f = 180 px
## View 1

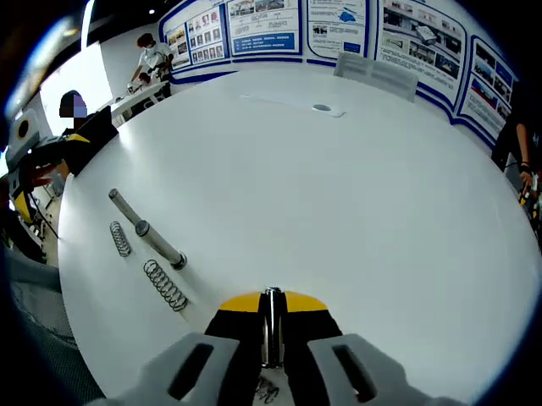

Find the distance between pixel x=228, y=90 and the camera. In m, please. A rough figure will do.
0.48m
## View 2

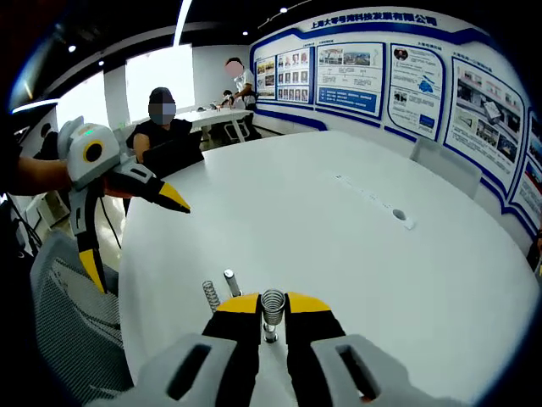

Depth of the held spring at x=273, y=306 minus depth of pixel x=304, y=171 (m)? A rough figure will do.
-0.42m
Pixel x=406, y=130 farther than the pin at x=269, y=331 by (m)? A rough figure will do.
1.32m
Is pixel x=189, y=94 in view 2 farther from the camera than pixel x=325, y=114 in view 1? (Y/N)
Y
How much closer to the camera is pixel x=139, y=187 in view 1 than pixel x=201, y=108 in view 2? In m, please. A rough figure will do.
2.78m
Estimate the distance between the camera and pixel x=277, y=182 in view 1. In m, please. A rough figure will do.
0.19m
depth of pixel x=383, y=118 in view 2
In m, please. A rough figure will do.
1.66m
